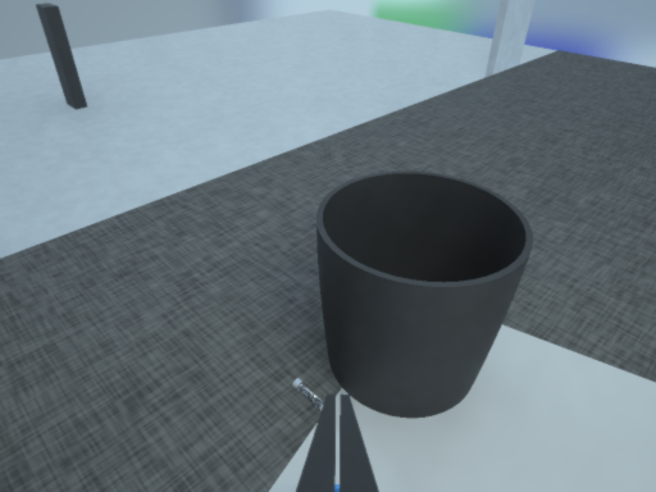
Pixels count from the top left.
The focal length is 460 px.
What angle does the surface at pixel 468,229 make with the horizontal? 87°.
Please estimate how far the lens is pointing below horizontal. 36°.
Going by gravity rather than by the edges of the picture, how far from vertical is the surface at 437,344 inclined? 3°.
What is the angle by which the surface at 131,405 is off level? 0°.
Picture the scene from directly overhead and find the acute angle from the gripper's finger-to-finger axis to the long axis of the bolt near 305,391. 44°.
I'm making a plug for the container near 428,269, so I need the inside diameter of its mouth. 5 inches.
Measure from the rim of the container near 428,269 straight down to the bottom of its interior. 5 inches.
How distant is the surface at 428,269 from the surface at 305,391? 6 inches.
